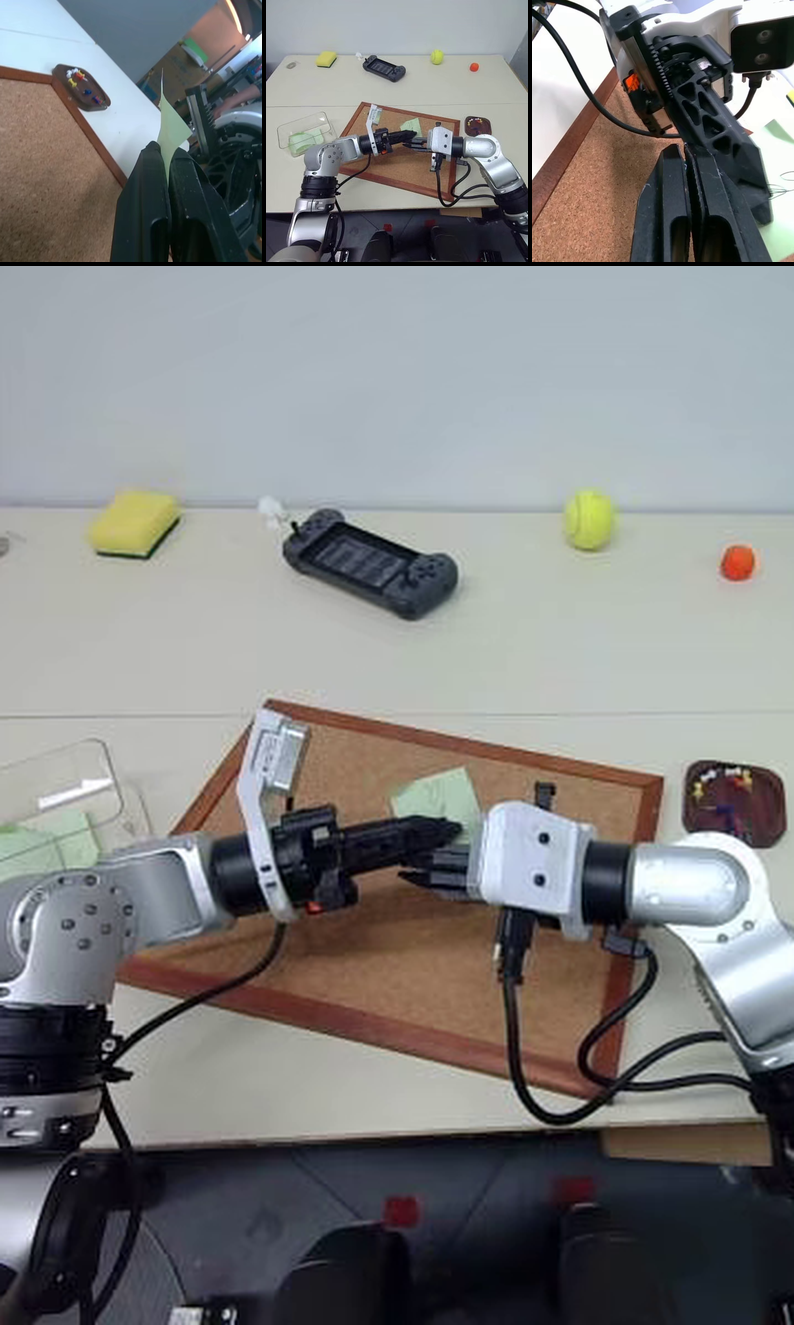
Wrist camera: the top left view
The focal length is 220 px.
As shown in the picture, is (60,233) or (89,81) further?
(89,81)

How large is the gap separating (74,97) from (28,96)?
88 millimetres

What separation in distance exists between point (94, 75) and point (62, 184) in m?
0.303

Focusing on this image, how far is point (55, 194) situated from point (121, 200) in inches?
5.26

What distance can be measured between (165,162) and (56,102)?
0.743 ft

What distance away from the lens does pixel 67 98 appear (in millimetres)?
290

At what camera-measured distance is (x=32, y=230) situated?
148 millimetres

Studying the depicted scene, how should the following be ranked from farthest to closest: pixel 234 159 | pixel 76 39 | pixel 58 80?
pixel 76 39 → pixel 58 80 → pixel 234 159

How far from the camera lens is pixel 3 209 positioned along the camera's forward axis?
0.473 ft

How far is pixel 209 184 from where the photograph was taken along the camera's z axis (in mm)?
67

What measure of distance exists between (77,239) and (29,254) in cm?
3.8

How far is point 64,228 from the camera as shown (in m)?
0.166

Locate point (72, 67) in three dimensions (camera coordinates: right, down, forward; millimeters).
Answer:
(-99, -109, 370)

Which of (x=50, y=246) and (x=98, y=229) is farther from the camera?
(x=98, y=229)

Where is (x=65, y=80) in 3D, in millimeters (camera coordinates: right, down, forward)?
(-98, -76, 325)

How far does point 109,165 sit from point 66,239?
11.0 cm

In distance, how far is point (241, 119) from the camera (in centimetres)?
14.0

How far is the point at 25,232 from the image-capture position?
144mm

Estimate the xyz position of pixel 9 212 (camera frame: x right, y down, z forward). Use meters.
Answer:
(-0.081, 0.054, 0.145)

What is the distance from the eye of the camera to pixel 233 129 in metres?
0.140

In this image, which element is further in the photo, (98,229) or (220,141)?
(98,229)

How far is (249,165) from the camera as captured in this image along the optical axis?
0.383 ft

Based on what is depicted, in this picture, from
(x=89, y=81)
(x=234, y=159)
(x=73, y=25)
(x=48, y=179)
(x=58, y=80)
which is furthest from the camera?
(x=73, y=25)
